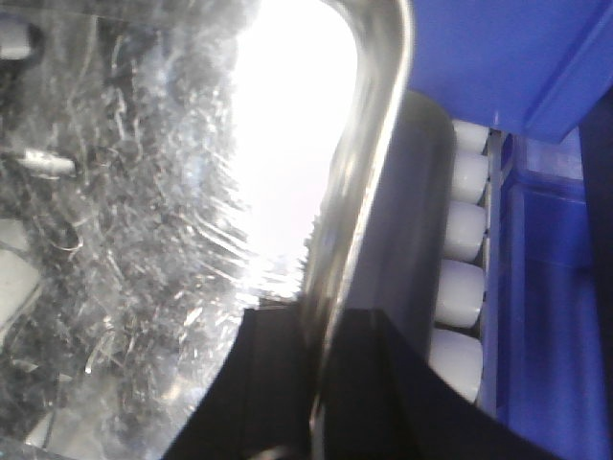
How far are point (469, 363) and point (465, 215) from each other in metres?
0.081

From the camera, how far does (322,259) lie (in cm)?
14.3

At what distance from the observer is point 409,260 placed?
0.246 metres

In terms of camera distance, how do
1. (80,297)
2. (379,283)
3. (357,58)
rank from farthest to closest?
(379,283)
(80,297)
(357,58)

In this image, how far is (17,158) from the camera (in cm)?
18.6

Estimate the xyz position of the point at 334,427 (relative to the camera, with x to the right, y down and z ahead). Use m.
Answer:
(0.004, 0.032, 0.073)

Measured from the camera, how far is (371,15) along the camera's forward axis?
0.138 m

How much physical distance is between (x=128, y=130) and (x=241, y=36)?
52 mm

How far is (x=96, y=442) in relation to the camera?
196mm

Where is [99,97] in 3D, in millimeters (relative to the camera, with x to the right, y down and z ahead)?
(-74, -42, 171)

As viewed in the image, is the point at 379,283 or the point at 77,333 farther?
the point at 379,283

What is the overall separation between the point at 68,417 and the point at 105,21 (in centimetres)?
15.6

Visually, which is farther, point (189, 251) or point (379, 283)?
point (379, 283)

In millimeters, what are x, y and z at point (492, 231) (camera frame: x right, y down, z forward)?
(102, 9, 262)

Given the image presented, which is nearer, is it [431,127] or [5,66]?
[5,66]

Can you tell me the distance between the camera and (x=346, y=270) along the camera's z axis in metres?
0.112

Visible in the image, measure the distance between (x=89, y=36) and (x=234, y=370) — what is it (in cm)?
14.0

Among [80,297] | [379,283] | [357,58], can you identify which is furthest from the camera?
[379,283]

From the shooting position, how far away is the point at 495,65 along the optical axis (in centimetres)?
25.1

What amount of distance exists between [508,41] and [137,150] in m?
0.188

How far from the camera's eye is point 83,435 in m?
0.197

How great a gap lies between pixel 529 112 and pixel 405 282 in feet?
0.418

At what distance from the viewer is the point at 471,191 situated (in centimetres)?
27.7
